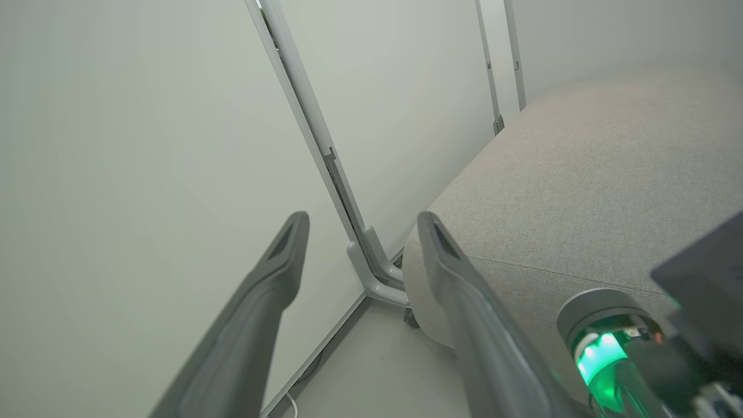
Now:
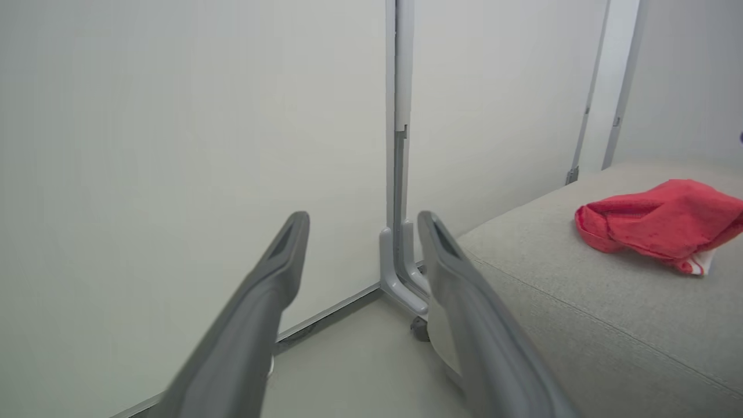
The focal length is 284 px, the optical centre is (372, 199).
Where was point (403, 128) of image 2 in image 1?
[329, 151]
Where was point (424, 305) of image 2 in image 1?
[407, 296]
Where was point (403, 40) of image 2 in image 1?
[296, 75]
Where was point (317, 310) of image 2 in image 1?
[316, 341]
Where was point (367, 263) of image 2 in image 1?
[346, 279]
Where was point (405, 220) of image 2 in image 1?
[365, 228]
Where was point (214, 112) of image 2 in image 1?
[143, 213]
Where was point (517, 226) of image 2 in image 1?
[450, 203]
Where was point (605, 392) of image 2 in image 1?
[554, 319]
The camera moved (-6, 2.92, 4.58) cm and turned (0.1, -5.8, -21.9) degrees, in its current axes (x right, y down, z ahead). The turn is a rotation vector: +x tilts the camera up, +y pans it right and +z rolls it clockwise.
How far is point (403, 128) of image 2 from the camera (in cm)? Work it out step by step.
Match in image 1: (329, 151)
Lens distortion: small
With the camera's turn undone = (329, 151) rotated by (-0.1, 5.8, 21.9) degrees = (378, 145)
Shift in x = 378 - 403 = -25 px
Pixels from centre = 378 - 372 = 6 px
Depth = (focal length × move right - pixels from centre × move ahead) / shift = (284 × (-6) - 6 × 4.58) / (-25) = (-1704 - 27.48) / (-25) = -1731.48 / (-25) = 69.3 cm
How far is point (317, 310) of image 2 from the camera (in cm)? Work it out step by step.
Match in image 1: (316, 341)
Lens distortion: small
With the camera's turn undone = (316, 341) rotated by (-0.1, 5.8, 21.9) degrees = (297, 313)
Shift in x = 297 - 317 = -20 px
Pixels from centre = 297 - 372 = -75 px
Depth = (focal length × move right - pixels from centre × move ahead) / shift = (284 × (-6) - (-75) × 4.58) / (-20) = (-1704 - (-343.5)) / (-20) = -1360.5 / (-20) = 68.0 cm
